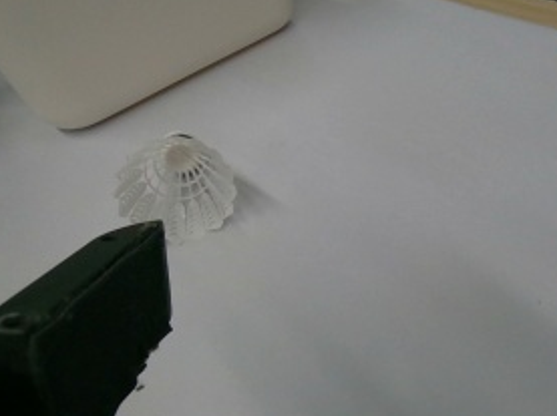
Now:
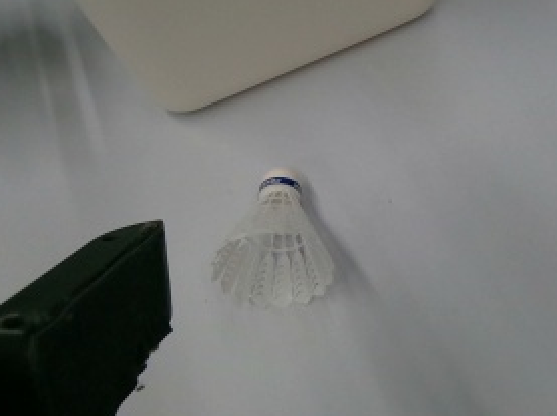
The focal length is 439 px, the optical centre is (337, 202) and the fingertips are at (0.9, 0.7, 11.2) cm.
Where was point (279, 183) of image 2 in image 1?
[176, 139]
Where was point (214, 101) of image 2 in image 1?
[105, 116]
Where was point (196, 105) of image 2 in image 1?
[88, 121]
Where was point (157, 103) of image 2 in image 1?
[50, 121]
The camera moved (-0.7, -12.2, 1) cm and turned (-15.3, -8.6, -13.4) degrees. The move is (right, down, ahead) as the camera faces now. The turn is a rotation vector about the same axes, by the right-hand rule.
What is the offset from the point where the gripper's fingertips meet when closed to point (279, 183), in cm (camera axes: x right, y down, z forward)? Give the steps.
In image 1: (176, 139)
Lens distortion: small
Corrected for the turn = (176, 139) rotated by (15.3, 8.6, 13.4) degrees = (270, -13)
Parallax in y = -13 - 183 = -196 px
Pixels from centre = -13 - 202 = -215 px
Depth = (focal length * move down - pixels from centre * move ahead) / parallax = (439 * (-12.2) - (-215) * 1) / (-196) = (-5355.8 - (-215)) / (-196) = -5140.8 / (-196) = 26.2 cm
Right of the camera = (x - centre x) * depth / focal length = (279 - 337) * 26.2 / 439 = -3.5 cm
Down from the camera = (y - centre y) * depth / focal length = (183 - 202) * 26.2 / 439 = -1.1 cm
From the fingertips = (right, down, depth) - fingertips = (-3.5, -1.1, 26.2) - (0.9, 0.7, 11.2) = (-4.4, -1.8, 15.0) cm
Between the fingers? no
